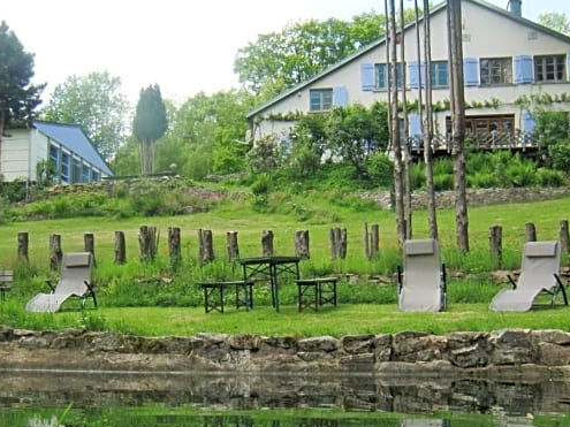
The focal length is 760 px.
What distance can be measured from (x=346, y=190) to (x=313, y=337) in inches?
783

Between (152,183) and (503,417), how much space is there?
2714 cm

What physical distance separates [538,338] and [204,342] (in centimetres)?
389

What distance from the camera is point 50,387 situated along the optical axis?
795cm

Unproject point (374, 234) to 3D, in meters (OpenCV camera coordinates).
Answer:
(1.79, 0.42, 15.39)

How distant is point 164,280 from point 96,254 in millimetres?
4068

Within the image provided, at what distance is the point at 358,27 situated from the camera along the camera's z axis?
177 feet

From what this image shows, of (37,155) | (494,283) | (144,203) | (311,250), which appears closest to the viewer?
(494,283)

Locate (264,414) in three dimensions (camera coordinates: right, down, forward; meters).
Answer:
(-0.17, 1.61, 6.01)

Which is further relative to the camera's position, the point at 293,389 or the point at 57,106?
the point at 57,106

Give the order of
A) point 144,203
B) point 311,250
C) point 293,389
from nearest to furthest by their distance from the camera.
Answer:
point 293,389
point 311,250
point 144,203

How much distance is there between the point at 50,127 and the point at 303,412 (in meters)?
35.2

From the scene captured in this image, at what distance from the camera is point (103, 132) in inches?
2915

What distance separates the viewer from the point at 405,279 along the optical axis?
1236 cm

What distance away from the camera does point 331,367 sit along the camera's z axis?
350 inches

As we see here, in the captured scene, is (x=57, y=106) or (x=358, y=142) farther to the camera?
(x=57, y=106)

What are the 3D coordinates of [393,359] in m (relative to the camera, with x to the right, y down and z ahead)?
(1.26, 1.71, 8.89)

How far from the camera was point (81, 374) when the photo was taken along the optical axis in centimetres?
913

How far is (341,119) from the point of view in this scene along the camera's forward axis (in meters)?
31.6

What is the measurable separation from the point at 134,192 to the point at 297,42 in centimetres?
2793

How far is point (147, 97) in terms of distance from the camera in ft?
203

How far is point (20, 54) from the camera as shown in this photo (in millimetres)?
33347

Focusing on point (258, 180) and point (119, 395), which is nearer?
point (119, 395)
